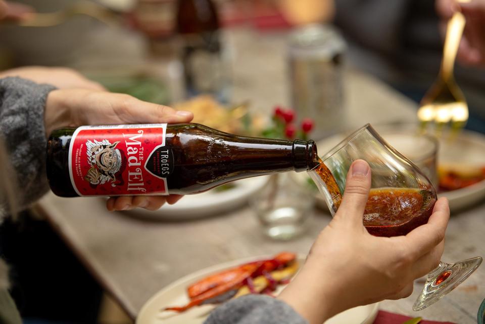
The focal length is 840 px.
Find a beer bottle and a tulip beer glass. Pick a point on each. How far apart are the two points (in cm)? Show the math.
Beer bottle: pixel (163, 160), depth: about 69.9 cm
Tulip beer glass: pixel (389, 201), depth: about 66.7 cm
Offset across the image: about 18.5 cm
Depth offset = 69.9 - 66.7 = 3.2 cm
Straight-line distance = sqrt(offset across the image^2 + depth offset^2) = sqrt(18.5^2 + 3.2^2) = 18.8 cm
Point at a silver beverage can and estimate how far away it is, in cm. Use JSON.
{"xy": [317, 77], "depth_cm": 103.1}
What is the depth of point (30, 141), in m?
0.798
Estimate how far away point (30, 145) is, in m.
0.799
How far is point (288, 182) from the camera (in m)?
0.887
